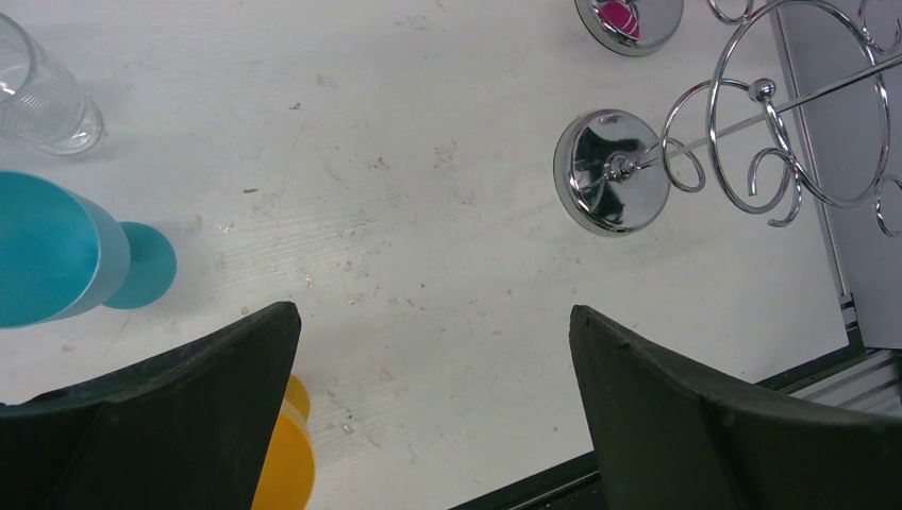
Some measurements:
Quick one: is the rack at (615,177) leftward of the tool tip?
no
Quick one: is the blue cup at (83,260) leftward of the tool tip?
yes
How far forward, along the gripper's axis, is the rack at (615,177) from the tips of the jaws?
12.5 inches ahead.
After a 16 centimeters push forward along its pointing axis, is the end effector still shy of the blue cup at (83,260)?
no
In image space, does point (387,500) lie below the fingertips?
Yes.
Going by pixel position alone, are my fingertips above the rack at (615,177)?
No.
